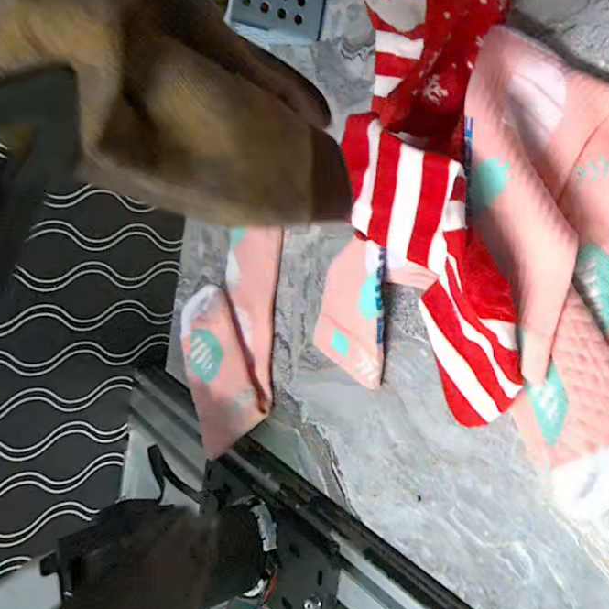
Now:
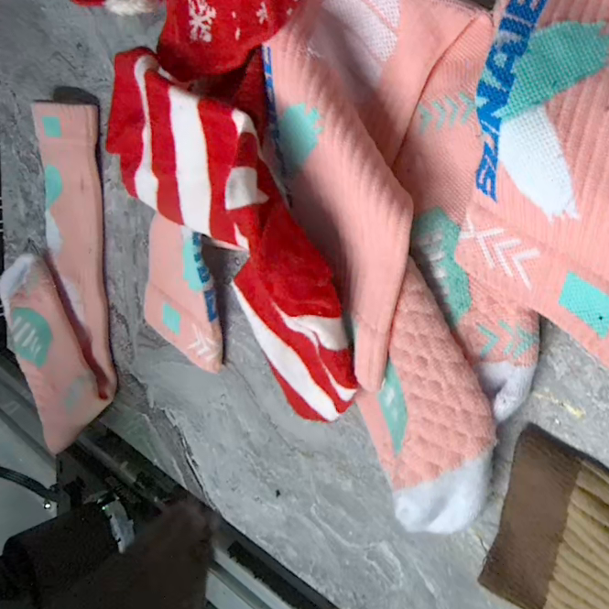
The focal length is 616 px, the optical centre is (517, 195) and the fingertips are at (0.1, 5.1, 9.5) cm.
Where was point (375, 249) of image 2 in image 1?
[546, 269]
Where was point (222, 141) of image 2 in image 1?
[435, 184]
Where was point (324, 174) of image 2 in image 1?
[510, 212]
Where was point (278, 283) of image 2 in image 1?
[475, 290]
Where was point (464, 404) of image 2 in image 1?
out of view
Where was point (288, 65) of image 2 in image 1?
[486, 130]
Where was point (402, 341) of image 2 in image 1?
[565, 343]
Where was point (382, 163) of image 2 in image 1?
[554, 205]
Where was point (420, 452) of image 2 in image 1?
[579, 432]
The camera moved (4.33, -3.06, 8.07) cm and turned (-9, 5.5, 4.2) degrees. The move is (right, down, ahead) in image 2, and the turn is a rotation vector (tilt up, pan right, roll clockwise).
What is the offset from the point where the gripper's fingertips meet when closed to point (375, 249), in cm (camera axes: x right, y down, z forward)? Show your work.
In image 1: (546, 269)
Lens distortion: small
With the camera's turn undone = (546, 269) rotated by (9, -5.5, -4.2) degrees = (489, 172)
Disparity in x = 489 - 375 = 114 px
Pixels from centre = 489 - 517 = -28 px
Depth = (focal length × move right - pixels from centre × move ahead) / disparity = (616 × 4.33 - (-28) × 8.07) / 114 = (2667.28 - (-225.96)) / 114 = 2893.24 / 114 = 25.4 cm
Right of the camera = (x - centre x) × depth / focal length = (375 - 517) × 25.4 / 616 = -5.9 cm
Down from the camera = (y - centre y) × depth / focal length = (249 - 195) × 25.4 / 616 = 2.2 cm
Offset = (right, down, depth) - fingertips = (-5.9, 2.2, 25.4) - (0.1, 5.1, 9.5) = (-6.0, -2.9, 15.9) cm
Between the fingers? no
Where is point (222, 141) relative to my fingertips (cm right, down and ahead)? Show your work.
In image 1: (435, 184)
Lens distortion: small
With the camera's turn undone = (435, 184) rotated by (9, -5.5, -4.2) degrees = (368, 94)
Disparity in x = 368 - 222 = 146 px
Pixels from centre = 368 - 517 = -149 px
Depth = (focal length × move right - pixels from centre × move ahead) / disparity = (616 × 4.33 - (-149) × 8.07) / 146 = (2667.28 - (-1202.43)) / 146 = 3869.71 / 146 = 26.5 cm
Right of the camera ≈ -12.7 cm
Down from the camera ≈ -2.1 cm
Offset = (right, down, depth) - fingertips = (-12.7, -2.1, 26.5) - (0.1, 5.1, 9.5) = (-12.8, -7.2, 17.0) cm
Between the fingers? no
